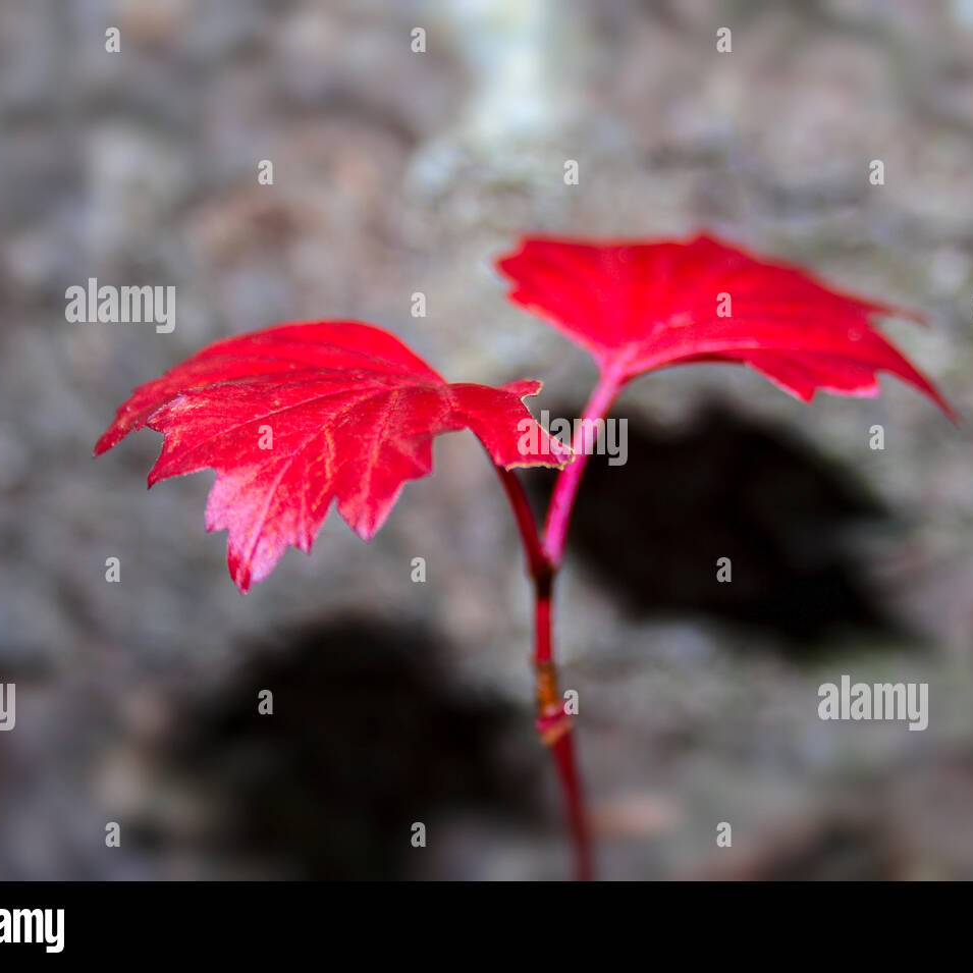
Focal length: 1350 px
what is distance between the red stem at (x=547, y=674) and the maple leaf at (x=317, y=432)
Roughly is fine. -> 4 centimetres
I'd like the distance from the camera to the red stem at (x=547, y=674). Roughly is fine. -> 16 centimetres
How much distance separates the camera from the maple leaf at (x=317, y=432)? Roughly is fine. -> 14 centimetres
